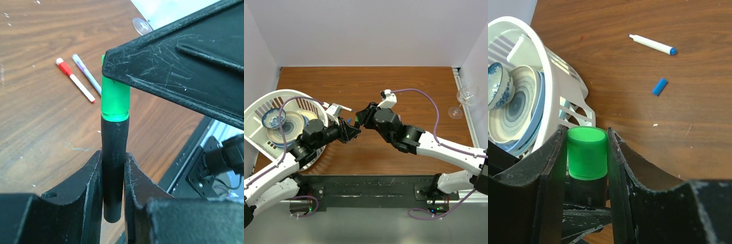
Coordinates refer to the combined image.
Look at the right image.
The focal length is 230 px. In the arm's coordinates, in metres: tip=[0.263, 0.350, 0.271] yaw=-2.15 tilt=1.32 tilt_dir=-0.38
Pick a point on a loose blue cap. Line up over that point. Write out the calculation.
Loose blue cap: at (660, 86)
Going straight down, the gripper lands at: (586, 134)
Offset right in the image ≈ -0.029 m (as if seen from straight overhead; perspective puts the point's pixel right of the landing spot)
Offset up in the image ≈ 0.139 m
Image right, in the arm's axes = (cos(yaw), sin(yaw)) = (cos(-2.15), sin(-2.15)) = (-0.547, -0.837)
Image up, in the arm's axes = (-sin(yaw), cos(yaw)) = (0.837, -0.547)
Move = offset right × image right + offset up × image up = -0.029 × (-0.547, -0.837) + 0.139 × (0.837, -0.547) = (0.132, -0.052) m
Goal = tip + move = (0.263, 0.350) + (0.132, -0.052) = (0.395, 0.298) m
Length of the move = √(0.132² + (-0.052)²) = 0.142 m
Lined up before the move (within 0.02 m)? 0.142 ≥ 0.02, so no
